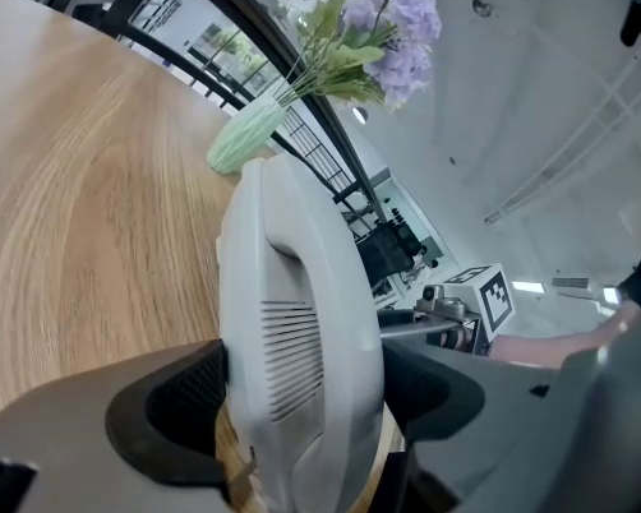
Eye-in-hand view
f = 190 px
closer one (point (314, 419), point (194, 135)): Point (314, 419).
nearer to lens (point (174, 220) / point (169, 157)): Point (174, 220).
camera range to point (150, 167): 13.8 cm.
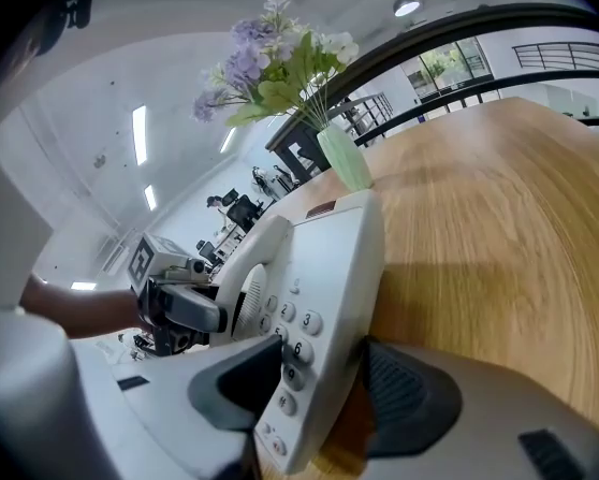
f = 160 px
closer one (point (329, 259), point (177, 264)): Point (329, 259).
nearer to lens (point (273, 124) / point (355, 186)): Point (355, 186).
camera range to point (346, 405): 7.7 cm.
